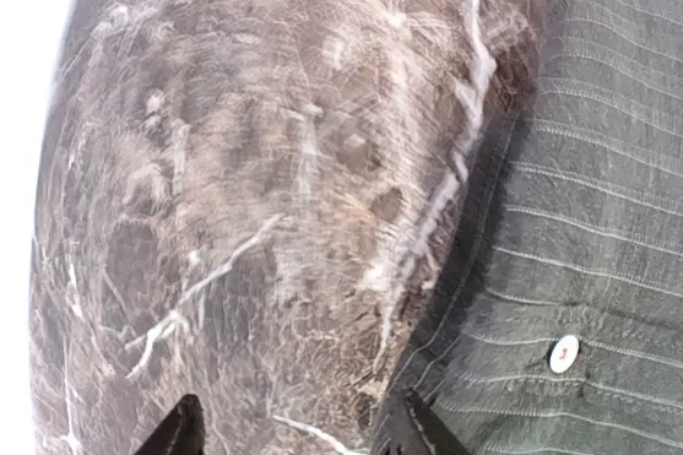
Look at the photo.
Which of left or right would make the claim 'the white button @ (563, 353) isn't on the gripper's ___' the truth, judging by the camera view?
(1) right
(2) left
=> 2
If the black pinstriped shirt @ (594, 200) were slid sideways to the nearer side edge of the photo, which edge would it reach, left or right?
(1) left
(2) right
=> 2
